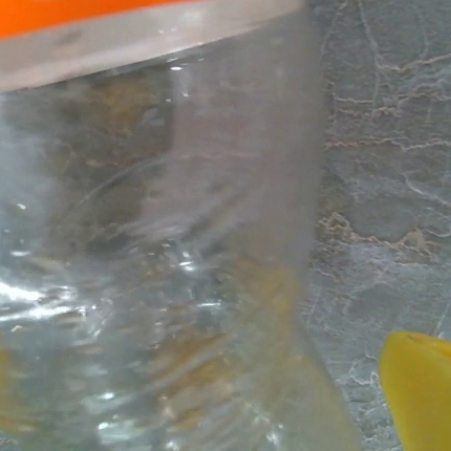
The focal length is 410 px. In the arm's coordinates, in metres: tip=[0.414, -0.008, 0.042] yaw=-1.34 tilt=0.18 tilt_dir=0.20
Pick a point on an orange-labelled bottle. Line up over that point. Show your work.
Orange-labelled bottle: at (100, 242)
Spot straight below the gripper: (189, 350)
Offset right in the image ≈ -0.020 m
Offset up in the image ≈ 0.022 m
Image right, in the arm's axes = (cos(yaw), sin(yaw)) = (cos(-1.34), sin(-1.34)) = (0.229, -0.973)
Image up, in the arm's axes = (-sin(yaw), cos(yaw)) = (0.973, 0.229)
Move = offset right × image right + offset up × image up = -0.020 × (0.229, -0.973) + 0.022 × (0.973, 0.229) = (0.017, 0.024) m
Goal = tip + move = (0.414, -0.008) + (0.017, 0.024) = (0.431, 0.016) m
Distance to move = √(0.017² + 0.024²) = 0.029 m
Lined up to begin with (within 0.02 m)? 0.029 ≥ 0.02, so no
